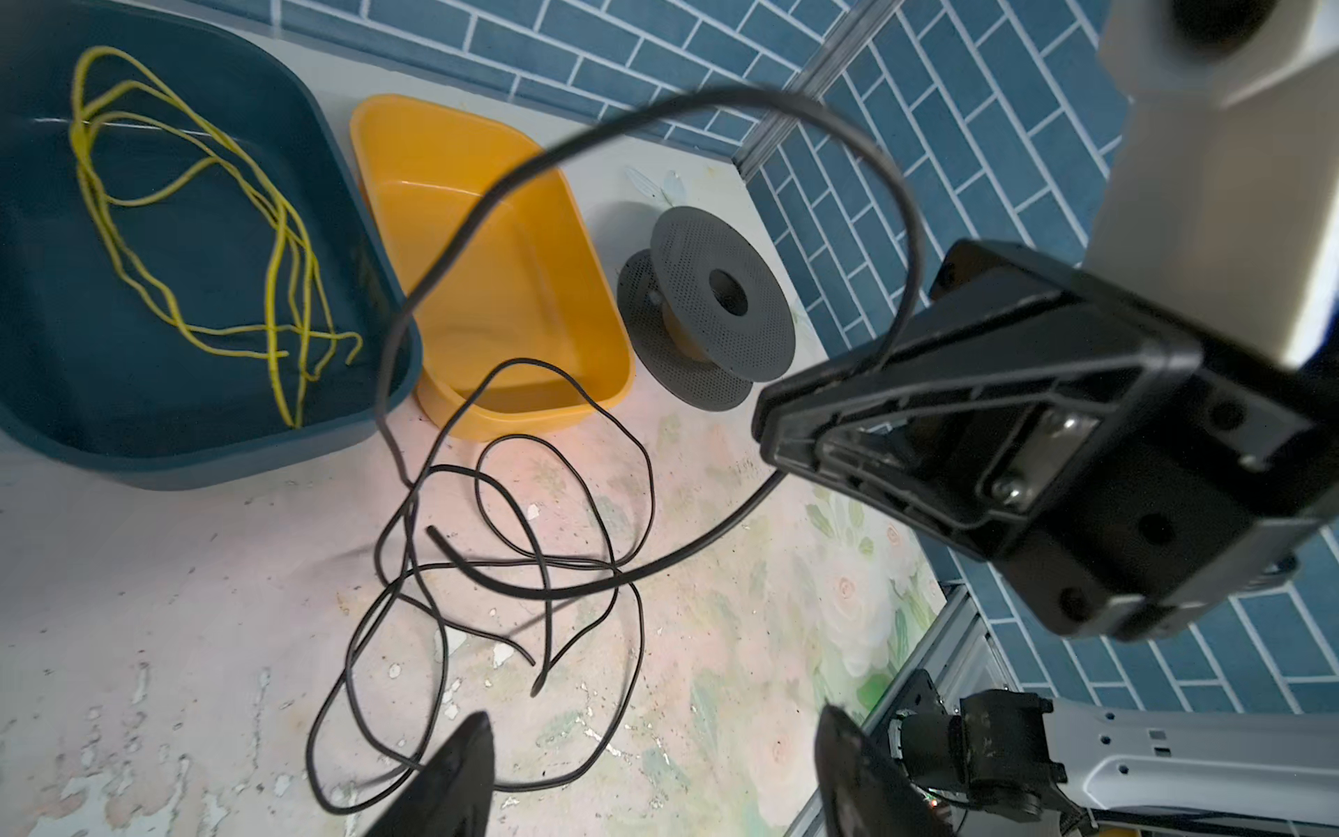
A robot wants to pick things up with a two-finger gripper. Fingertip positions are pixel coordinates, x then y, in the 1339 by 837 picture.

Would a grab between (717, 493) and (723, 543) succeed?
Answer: Yes

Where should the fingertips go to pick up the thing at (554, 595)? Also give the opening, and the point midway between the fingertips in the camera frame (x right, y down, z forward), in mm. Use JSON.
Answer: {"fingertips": [[694, 506], [736, 552]], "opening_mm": 43, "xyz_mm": [43, 46, 314]}

